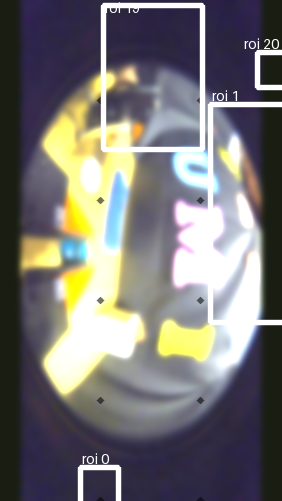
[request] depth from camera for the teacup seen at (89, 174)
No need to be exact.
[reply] approximately 9 inches
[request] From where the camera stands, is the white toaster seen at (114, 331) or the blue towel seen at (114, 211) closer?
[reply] the white toaster
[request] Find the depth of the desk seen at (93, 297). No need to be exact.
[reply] approximately 14 inches
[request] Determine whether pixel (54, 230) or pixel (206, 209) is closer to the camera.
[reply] pixel (54, 230)
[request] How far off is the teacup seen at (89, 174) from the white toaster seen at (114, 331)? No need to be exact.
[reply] approximately 19 inches
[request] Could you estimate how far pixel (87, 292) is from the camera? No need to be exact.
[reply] approximately 13 inches
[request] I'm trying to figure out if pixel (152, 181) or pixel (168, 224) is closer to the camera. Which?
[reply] pixel (168, 224)
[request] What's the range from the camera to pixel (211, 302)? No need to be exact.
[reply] approximately 14 inches
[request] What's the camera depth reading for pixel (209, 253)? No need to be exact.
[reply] approximately 15 inches
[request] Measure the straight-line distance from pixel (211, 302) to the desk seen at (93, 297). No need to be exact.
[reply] approximately 22 inches
